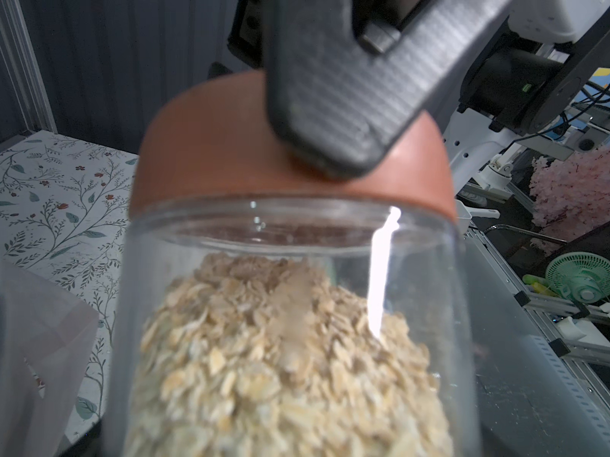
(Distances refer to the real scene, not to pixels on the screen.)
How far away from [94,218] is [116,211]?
0.04m

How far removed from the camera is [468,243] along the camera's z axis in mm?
846

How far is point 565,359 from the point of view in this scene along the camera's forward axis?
0.61 metres

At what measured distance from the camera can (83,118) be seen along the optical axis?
1.876 ft

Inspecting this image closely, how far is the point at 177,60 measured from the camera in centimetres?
52.5

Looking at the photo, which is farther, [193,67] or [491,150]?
[193,67]

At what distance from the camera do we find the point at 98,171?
0.53 m

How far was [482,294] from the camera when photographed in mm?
680

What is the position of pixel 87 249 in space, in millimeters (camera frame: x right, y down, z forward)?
(-363, 32, 398)

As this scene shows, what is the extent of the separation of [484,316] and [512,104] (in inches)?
19.36

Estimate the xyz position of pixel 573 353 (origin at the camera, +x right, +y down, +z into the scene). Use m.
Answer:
(0.589, 0.260, 0.613)

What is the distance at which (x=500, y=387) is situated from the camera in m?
0.50

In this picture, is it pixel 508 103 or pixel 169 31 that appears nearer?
pixel 508 103

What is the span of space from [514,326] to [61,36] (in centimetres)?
114.6

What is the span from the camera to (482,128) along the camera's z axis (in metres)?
0.32

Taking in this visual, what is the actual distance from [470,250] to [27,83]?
1.20 metres

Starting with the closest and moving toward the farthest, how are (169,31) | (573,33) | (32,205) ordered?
(573,33), (32,205), (169,31)

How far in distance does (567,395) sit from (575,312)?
29.9 cm

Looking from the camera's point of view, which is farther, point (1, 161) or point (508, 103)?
point (1, 161)

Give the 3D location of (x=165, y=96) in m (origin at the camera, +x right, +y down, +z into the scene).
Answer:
(-0.323, -0.284, 0.565)

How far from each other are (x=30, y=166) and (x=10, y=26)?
0.25 m

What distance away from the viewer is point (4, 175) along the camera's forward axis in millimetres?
438

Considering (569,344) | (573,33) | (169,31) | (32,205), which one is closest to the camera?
(573,33)
